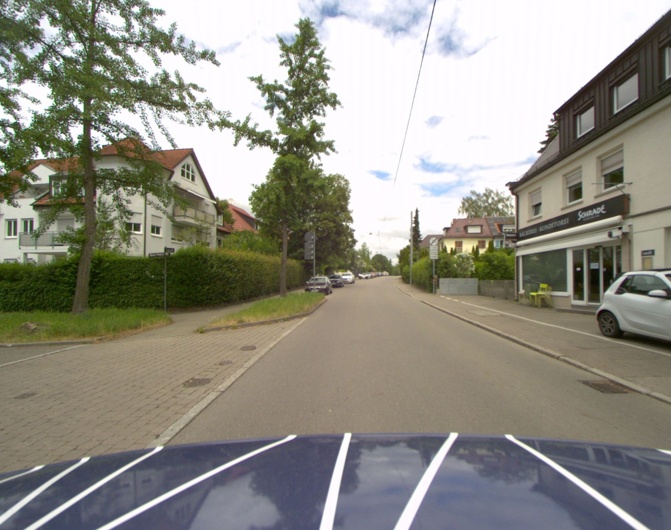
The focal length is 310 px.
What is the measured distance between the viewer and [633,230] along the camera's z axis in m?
9.50

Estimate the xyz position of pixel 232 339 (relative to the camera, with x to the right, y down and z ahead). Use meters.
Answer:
(-2.68, 1.99, 8.31)

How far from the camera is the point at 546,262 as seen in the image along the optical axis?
3416 cm

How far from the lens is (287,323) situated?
1063 centimetres

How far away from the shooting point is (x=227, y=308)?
1524 centimetres

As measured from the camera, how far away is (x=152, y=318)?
10.6 m

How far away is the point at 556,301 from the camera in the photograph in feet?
42.6

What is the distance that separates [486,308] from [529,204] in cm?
581

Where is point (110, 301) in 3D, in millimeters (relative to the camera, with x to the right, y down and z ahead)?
(-9276, 1542, 13338)

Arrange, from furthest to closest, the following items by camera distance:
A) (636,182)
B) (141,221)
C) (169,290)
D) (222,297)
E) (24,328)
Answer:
(141,221) → (222,297) → (169,290) → (636,182) → (24,328)

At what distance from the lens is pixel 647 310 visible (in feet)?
19.3

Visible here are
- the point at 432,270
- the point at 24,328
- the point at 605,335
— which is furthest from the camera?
the point at 432,270

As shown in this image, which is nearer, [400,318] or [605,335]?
[605,335]

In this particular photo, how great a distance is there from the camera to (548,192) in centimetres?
1412

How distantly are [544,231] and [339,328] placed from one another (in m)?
10.9

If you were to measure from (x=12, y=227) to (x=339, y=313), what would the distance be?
1029 inches

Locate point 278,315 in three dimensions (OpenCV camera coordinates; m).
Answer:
(-1.98, 1.77, 10.95)

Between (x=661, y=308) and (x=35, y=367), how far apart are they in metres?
11.7

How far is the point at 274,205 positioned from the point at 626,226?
41.3ft

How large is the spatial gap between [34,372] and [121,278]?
27.7ft

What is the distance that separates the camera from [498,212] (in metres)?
62.6

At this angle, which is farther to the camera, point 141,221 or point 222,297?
point 141,221
